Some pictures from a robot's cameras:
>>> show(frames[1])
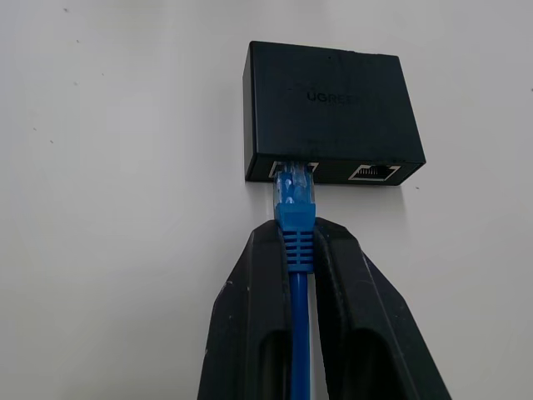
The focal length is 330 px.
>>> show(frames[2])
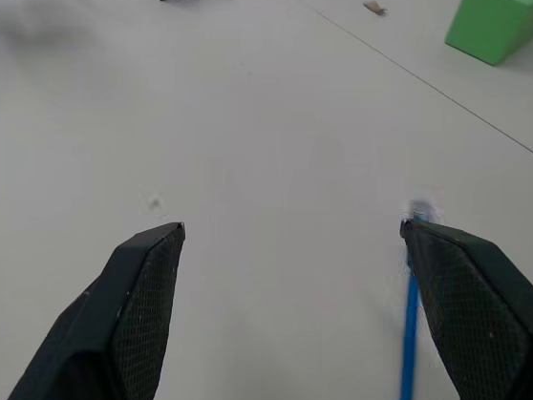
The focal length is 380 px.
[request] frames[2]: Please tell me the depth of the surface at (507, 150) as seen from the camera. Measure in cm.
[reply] 25.4 cm
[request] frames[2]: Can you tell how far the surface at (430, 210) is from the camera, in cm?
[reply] 21.7 cm
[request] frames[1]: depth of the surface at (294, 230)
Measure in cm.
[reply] 9.0 cm
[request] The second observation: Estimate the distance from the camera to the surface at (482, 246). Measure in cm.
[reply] 7.7 cm
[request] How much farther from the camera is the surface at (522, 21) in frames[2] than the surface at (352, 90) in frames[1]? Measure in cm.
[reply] 18.0 cm
